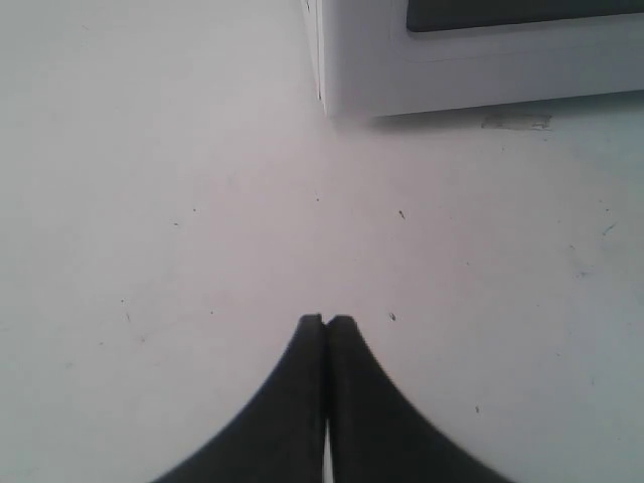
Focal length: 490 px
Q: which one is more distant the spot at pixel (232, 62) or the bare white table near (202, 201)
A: The spot at pixel (232, 62).
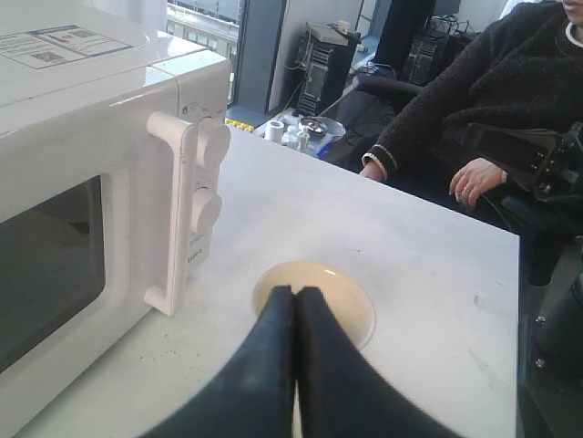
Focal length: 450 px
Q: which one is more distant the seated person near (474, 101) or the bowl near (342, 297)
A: The seated person.
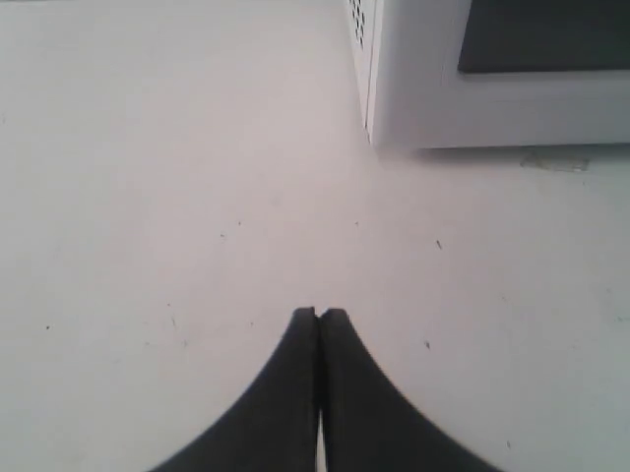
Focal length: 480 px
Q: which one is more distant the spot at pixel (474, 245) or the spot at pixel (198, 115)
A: The spot at pixel (198, 115).
